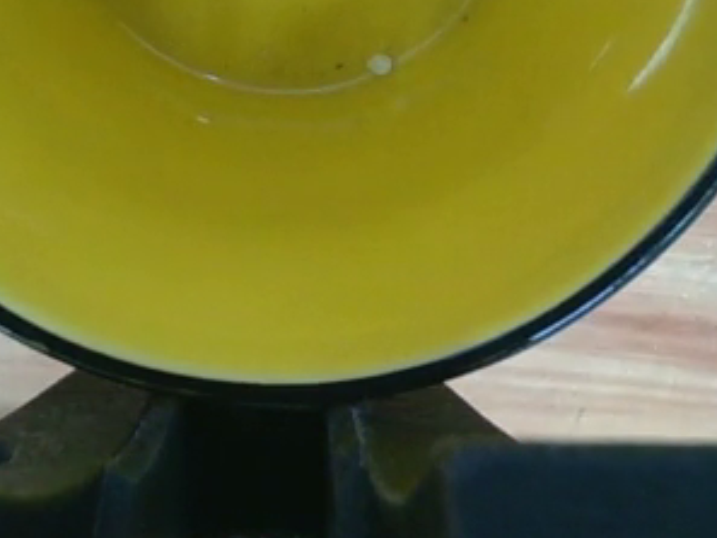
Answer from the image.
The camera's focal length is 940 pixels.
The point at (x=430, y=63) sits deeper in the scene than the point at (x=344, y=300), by 0.034 meters.
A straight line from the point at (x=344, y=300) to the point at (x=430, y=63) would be 0.048 meters long.
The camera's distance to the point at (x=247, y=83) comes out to 0.135 meters.
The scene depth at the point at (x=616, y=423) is 0.294 meters.
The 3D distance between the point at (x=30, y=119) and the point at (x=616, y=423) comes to 0.232 meters.
